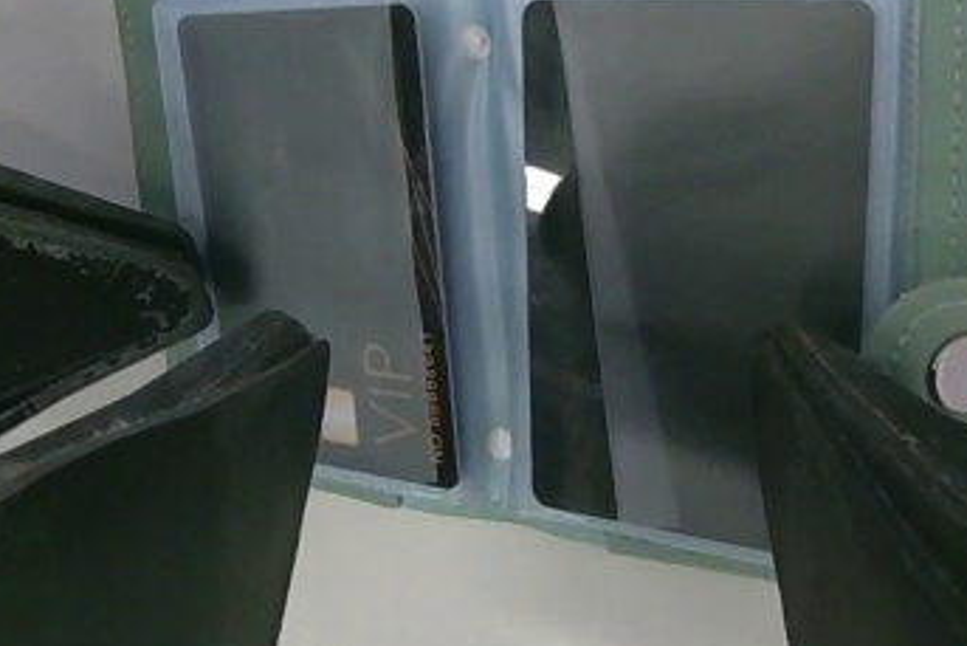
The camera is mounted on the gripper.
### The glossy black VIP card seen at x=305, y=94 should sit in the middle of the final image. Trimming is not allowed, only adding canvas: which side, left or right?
left

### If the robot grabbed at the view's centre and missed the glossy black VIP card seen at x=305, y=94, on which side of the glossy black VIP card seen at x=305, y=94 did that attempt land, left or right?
right

